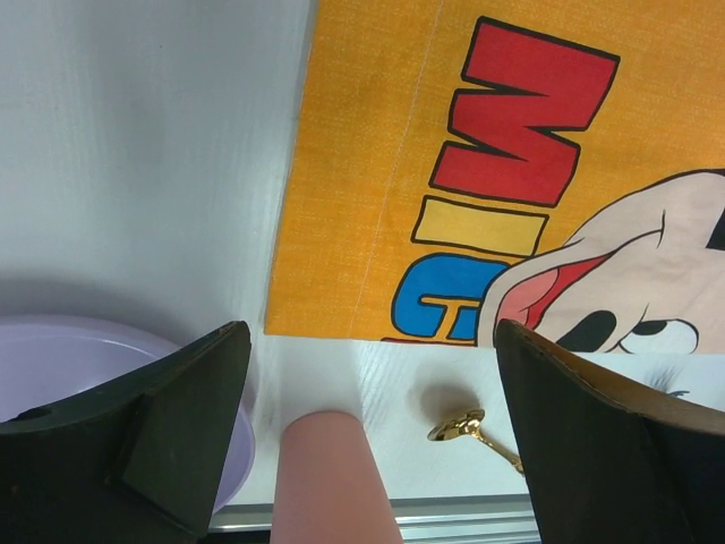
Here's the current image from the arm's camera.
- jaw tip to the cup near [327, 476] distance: 144 mm
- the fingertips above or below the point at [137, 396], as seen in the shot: Above
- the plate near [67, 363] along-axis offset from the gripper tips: 33 mm
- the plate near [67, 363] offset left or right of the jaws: Left: 166 mm
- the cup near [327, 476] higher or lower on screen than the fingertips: Lower
